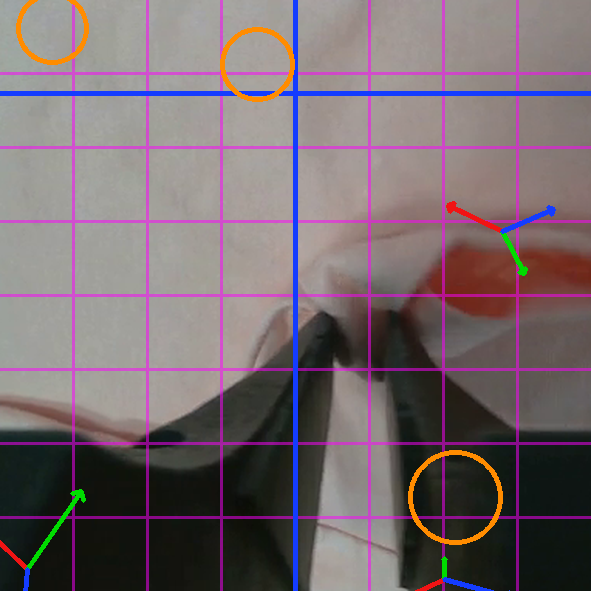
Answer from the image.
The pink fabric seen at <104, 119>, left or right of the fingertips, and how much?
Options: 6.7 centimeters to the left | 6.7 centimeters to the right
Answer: 6.7 centimeters to the left
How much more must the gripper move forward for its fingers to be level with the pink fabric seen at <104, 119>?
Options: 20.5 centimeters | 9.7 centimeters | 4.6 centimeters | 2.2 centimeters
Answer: 4.6 centimeters
